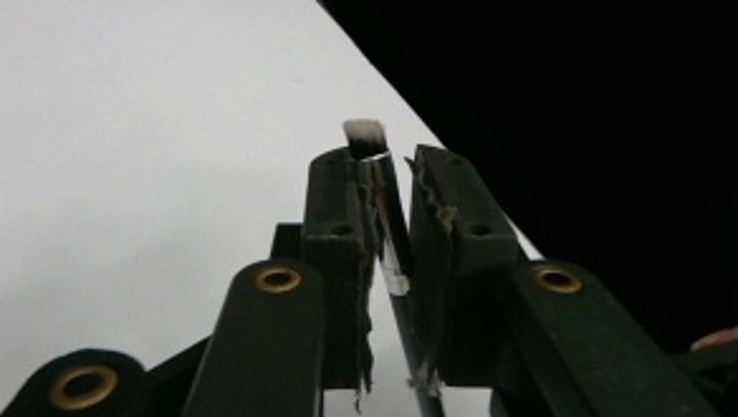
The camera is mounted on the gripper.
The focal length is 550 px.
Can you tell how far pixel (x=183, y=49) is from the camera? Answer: roughly 36.6 centimeters
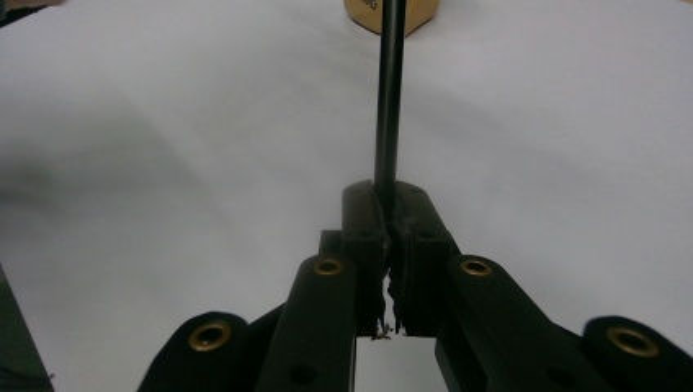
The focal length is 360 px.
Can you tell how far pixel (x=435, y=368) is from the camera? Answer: roughly 16.5 centimeters
